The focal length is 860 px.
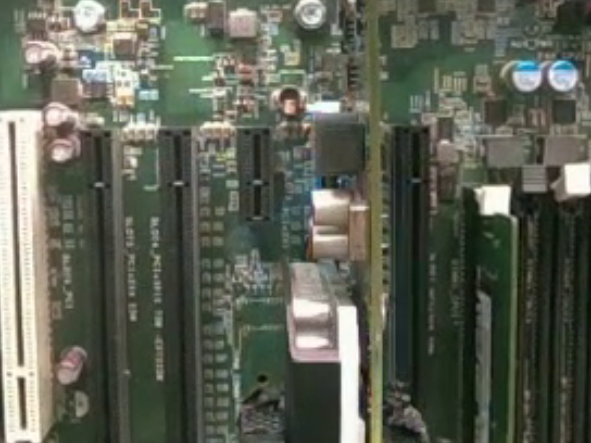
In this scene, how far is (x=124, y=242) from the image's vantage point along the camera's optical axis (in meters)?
0.230

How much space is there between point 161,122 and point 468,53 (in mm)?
84

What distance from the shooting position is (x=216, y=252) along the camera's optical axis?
0.232 meters

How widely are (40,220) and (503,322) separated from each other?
120 millimetres

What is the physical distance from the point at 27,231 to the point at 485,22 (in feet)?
0.432

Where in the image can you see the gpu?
(329, 376)

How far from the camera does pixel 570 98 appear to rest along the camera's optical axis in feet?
0.752

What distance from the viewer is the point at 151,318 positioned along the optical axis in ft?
0.765

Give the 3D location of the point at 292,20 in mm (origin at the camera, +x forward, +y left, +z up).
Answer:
(224, 1, 53)

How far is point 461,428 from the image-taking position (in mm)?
239

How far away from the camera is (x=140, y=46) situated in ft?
0.732

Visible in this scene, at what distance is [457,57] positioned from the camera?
22.7cm

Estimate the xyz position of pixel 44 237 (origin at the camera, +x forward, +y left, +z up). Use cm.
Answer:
(22.6, 6.6, -0.4)

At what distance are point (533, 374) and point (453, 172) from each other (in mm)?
60

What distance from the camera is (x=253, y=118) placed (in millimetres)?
227
